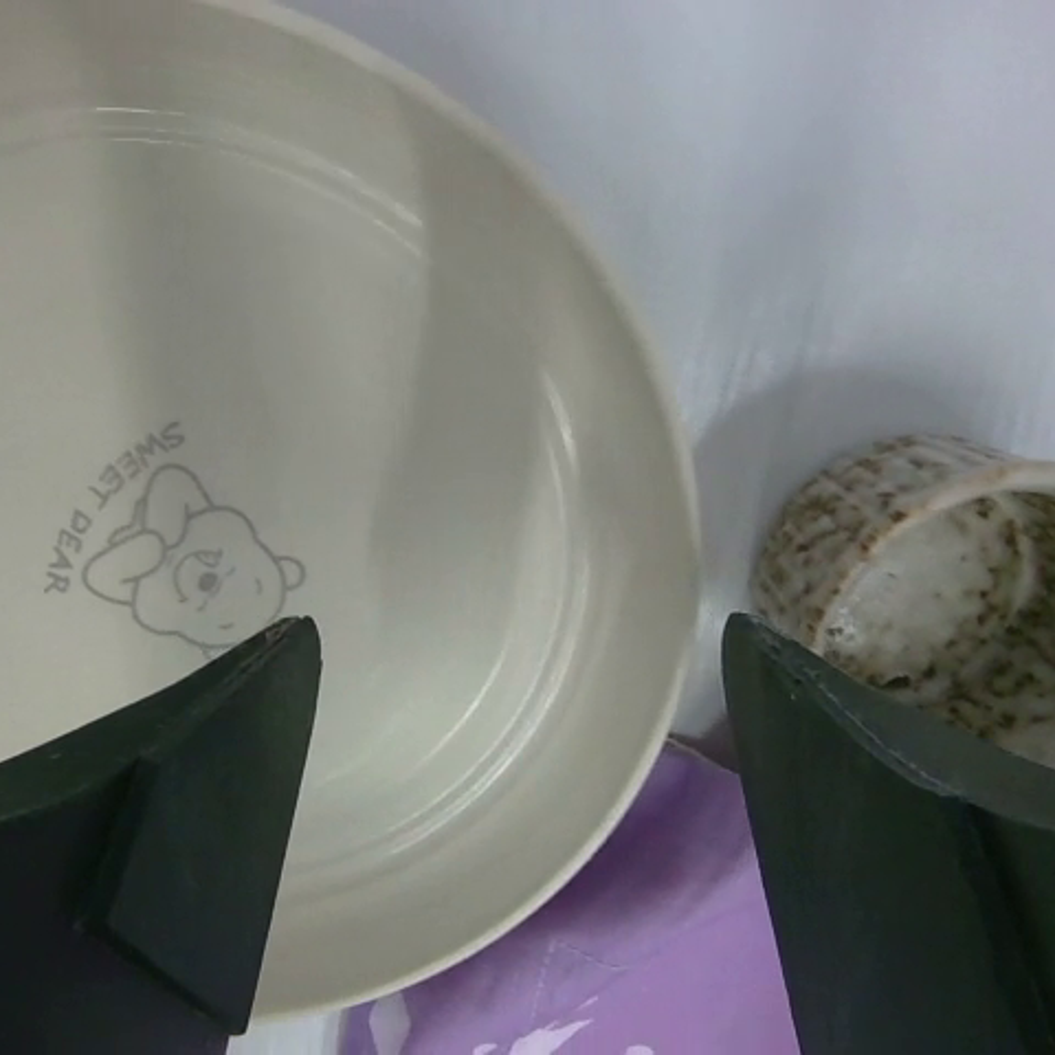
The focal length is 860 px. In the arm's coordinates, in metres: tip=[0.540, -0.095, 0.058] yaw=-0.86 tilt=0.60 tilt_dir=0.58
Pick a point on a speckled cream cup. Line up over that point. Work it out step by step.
Speckled cream cup: pixel (1007, 592)
Going straight down, the gripper lands at: (506, 577)
Error right in the picture ≈ 0.110 m
Error up in the picture ≈ -0.006 m
Picture right, in the arm's axes = (cos(yaw), sin(yaw)) = (cos(-0.86), sin(-0.86)) = (0.652, -0.758)
Picture up, in the arm's axes = (-sin(yaw), cos(yaw)) = (0.758, 0.652)
Move = error right · picture right + error up · picture up = 0.110 · (0.652, -0.758) + (-0.006) · (0.758, 0.652) = (0.067, -0.087) m
Target = tip + move = (0.540, -0.095) + (0.067, -0.087) = (0.607, -0.182) m
Length of the move = √(0.067² + (-0.087)²) = 0.110 m
Lined up before moving (within 0.02 m)? 0.110 ≥ 0.02, so no
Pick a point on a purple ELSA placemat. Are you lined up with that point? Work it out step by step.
Purple ELSA placemat: pixel (649, 957)
Going straight down, the gripper lands at: (506, 577)
Error right in the picture ≈ 0.036 m
Error up in the picture ≈ -0.106 m
Picture right, in the arm's axes = (cos(yaw), sin(yaw)) = (cos(-0.86), sin(-0.86)) = (0.652, -0.758)
Picture up, in the arm's axes = (-sin(yaw), cos(yaw)) = (0.758, 0.652)
Move = error right · picture right + error up · picture up = 0.036 · (0.652, -0.758) + (-0.106) · (0.758, 0.652) = (-0.057, -0.096) m
Target = tip + move = (0.540, -0.095) + (-0.057, -0.096) = (0.483, -0.191) m
Length of the move = √((-0.057)² + (-0.096)²) = 0.112 m
Lined up (within 0.02 m)? 0.112 ≥ 0.02, so no
